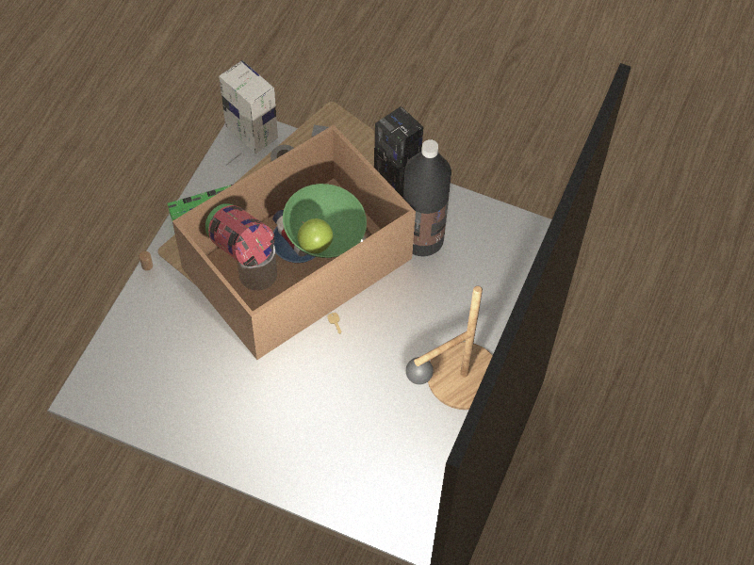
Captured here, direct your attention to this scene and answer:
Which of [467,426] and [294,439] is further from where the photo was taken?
[294,439]

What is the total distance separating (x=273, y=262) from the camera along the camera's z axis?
2.576 metres

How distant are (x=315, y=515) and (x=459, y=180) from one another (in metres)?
1.478

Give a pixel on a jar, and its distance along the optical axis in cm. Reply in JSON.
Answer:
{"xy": [239, 234], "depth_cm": 245.3}

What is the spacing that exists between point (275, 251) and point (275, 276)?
5.0cm

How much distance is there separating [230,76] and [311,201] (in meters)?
0.315

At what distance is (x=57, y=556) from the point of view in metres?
3.079

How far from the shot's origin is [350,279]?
2.552 meters

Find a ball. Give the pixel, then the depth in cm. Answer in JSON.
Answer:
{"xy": [418, 372], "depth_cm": 232.3}

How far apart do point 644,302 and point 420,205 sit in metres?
1.135

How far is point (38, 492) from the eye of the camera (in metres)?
3.158

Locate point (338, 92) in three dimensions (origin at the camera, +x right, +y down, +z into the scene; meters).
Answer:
(-0.109, -0.543, 3.796)

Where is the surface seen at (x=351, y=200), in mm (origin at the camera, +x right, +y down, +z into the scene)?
(-51, -162, 2609)

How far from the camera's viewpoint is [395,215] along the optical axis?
2.595 meters

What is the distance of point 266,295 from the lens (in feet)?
8.585

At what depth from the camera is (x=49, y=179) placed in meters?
3.624

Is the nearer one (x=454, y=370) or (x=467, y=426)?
(x=467, y=426)

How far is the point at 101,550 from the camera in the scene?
10.131 feet

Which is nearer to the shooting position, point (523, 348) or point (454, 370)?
point (523, 348)
